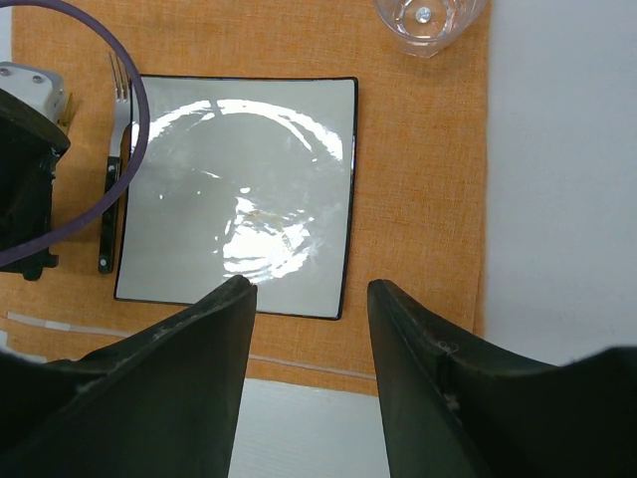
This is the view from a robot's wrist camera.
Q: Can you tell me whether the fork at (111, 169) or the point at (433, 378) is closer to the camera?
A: point at (433, 378)
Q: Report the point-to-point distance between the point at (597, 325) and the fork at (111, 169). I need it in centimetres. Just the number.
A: 47
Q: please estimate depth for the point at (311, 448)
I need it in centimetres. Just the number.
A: 36
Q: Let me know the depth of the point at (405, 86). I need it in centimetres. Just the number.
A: 35
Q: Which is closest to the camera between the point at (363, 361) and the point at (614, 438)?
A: point at (614, 438)
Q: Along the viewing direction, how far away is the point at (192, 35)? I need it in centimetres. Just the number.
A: 37
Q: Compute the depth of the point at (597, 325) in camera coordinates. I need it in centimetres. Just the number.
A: 34
